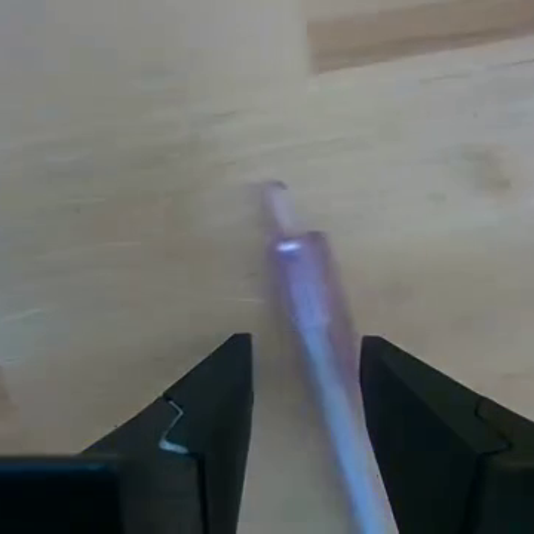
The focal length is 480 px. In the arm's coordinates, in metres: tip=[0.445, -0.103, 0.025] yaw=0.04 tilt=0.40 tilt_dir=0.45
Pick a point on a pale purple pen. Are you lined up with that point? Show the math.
Pale purple pen: at (304, 298)
Where the gripper would land: (271, 326)
Gap right in the picture: about 0.009 m
Gap up in the picture: about 0.007 m
Picture right, in the arm's axes = (cos(yaw), sin(yaw)) = (cos(0.04), sin(0.04)) = (0.999, 0.040)
Picture up, in the arm's axes = (-sin(yaw), cos(yaw)) = (-0.040, 0.999)
Move = gap right * picture right + gap up * picture up = 0.009 * (0.999, 0.040) + 0.007 * (-0.040, 0.999) = (0.009, 0.007) m
Goal = tip + move = (0.445, -0.103) + (0.009, 0.007) = (0.454, -0.096) m
Length of the move = sqrt(0.009^2 + 0.007^2) = 0.011 m
Lined up (within 0.02 m)? 0.011 < 0.02, so yes
